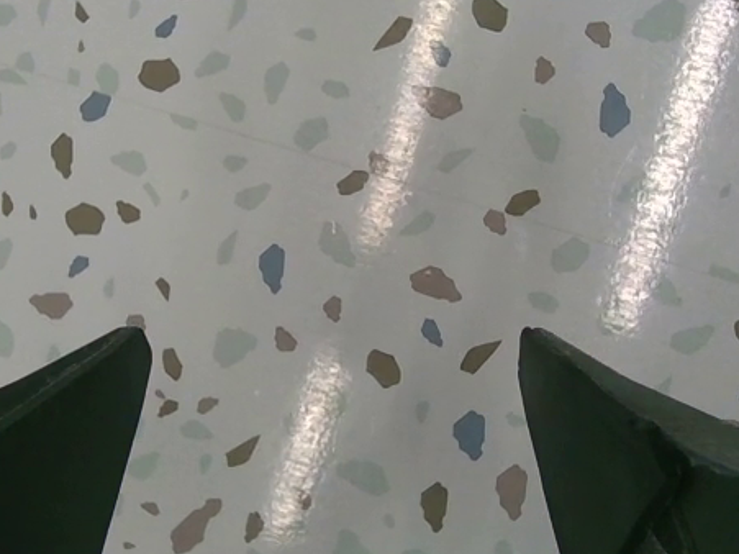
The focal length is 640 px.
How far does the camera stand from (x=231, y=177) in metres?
0.264

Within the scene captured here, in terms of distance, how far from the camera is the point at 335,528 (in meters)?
0.264

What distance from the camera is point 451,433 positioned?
10.00 inches

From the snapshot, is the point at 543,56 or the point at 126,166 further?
the point at 126,166

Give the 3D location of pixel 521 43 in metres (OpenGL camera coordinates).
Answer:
(0.059, 0.090, -0.241)

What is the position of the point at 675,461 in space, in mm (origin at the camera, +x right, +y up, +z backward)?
(37, -22, -79)

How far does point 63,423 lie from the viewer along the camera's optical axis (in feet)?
0.350

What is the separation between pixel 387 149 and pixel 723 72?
12.8 cm

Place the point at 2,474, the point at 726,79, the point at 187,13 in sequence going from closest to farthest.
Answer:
1. the point at 2,474
2. the point at 726,79
3. the point at 187,13

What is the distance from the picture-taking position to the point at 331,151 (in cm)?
25.6

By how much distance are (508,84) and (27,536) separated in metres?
0.213

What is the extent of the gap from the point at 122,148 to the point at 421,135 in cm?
13.0

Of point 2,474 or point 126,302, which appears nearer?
point 2,474

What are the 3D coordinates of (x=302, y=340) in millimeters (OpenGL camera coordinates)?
(-27, -25, -262)

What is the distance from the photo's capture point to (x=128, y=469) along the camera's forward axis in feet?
0.914

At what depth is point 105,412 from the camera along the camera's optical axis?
12.5cm

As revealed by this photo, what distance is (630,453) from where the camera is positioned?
91 millimetres

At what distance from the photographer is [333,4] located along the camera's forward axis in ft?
0.829

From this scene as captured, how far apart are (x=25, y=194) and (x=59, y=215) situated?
0.065ft

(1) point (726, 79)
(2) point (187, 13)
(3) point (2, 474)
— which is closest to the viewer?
(3) point (2, 474)

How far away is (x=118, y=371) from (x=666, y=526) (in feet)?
0.336

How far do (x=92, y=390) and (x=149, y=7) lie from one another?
20.6 cm
